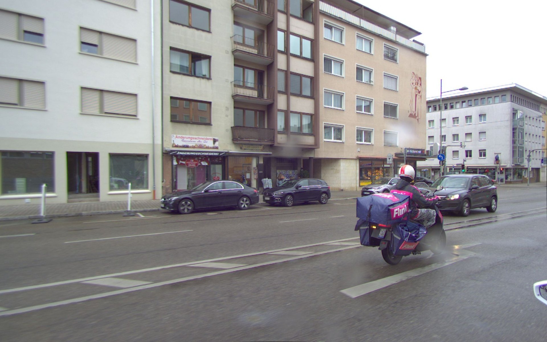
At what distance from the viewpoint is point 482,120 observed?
48.7 m

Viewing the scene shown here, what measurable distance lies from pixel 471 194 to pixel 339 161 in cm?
1419

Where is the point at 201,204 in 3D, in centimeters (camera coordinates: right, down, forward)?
(-333, 137, 1261)

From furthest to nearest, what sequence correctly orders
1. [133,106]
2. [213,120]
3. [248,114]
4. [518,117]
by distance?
1. [518,117]
2. [248,114]
3. [213,120]
4. [133,106]

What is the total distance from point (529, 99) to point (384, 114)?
146 feet

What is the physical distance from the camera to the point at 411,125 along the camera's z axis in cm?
3119

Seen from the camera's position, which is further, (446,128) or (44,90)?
(446,128)

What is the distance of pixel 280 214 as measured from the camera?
11137mm

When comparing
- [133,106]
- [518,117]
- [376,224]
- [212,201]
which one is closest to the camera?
[376,224]

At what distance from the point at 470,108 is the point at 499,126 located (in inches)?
208

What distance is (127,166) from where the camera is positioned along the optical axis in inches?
627

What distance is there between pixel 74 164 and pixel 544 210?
76.2 ft

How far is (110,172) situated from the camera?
610 inches

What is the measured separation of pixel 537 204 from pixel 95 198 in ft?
76.1

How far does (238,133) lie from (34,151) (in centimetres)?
1074

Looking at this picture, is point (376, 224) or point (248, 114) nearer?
point (376, 224)

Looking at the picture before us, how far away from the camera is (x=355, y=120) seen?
26101 mm

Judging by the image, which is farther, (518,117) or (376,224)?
(518,117)

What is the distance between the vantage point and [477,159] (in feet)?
161

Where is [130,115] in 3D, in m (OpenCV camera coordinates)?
(-8.14, -3.11, 15.72)

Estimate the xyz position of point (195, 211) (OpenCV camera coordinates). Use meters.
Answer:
(-3.38, 1.57, 11.77)

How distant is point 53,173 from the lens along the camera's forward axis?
14.0 meters

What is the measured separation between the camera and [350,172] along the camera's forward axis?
26.1 meters
